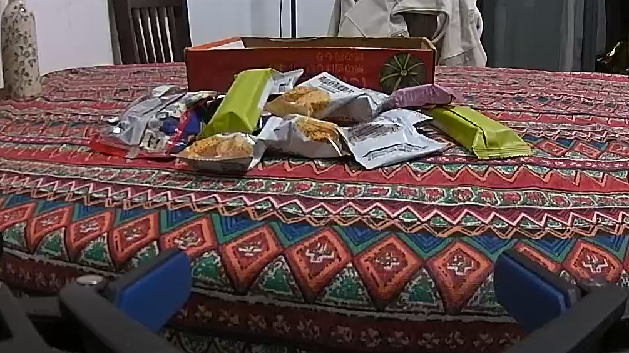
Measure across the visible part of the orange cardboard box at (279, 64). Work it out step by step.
Actual size: about 31.7 cm
Endpoints: (186, 64), (434, 65)
Size in the image = sqrt((434 - 186)^2 + (65 - 64)^2) = 248 px
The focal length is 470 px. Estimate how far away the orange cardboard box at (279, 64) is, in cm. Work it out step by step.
Distance from the camera = focal length * actual size / size in the image = 470 * 31.7 / 248 = 60.1 cm
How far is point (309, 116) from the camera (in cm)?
42.1
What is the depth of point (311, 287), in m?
0.21
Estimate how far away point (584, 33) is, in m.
2.11
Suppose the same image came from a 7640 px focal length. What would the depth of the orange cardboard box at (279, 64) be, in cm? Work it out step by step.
Distance from the camera = focal length * actual size / size in the image = 7640 * 31.7 / 248 = 976.6 cm
